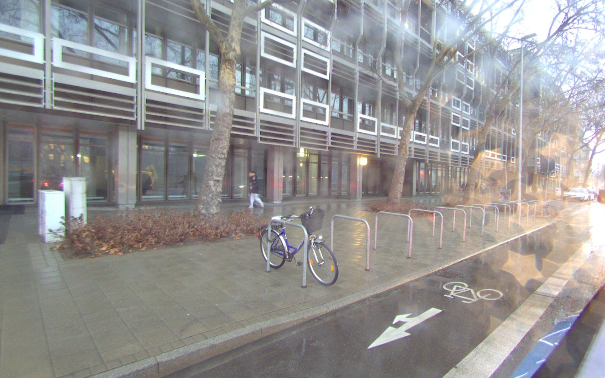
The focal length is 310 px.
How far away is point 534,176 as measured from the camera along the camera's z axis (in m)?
48.3

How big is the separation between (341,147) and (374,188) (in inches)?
385

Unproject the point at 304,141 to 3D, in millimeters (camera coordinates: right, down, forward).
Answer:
(330, -2206, 16229)

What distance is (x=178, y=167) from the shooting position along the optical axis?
26.8m

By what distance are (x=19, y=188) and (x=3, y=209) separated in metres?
8.33

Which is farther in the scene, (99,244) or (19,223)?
(19,223)

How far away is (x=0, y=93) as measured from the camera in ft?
30.3

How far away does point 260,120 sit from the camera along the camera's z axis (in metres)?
15.6

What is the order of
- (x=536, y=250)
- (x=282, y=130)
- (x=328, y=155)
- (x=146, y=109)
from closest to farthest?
(x=536, y=250), (x=146, y=109), (x=282, y=130), (x=328, y=155)

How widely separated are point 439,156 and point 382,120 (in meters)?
9.44

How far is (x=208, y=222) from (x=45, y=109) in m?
7.06

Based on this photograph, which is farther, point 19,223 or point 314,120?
point 314,120

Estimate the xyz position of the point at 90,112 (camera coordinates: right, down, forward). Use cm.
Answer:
(-654, -221, 983)

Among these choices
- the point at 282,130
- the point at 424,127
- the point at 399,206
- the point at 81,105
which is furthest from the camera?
the point at 424,127

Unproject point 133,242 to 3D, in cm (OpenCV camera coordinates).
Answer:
(-330, 109, 626)

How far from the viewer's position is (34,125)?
12226mm

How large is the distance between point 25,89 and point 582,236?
17741mm

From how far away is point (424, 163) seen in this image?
2967 centimetres

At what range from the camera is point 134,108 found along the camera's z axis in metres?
11.6

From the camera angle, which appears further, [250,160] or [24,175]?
[250,160]

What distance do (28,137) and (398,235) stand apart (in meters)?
14.0

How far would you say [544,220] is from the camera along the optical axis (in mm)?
14103

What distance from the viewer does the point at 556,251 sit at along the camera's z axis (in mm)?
7200
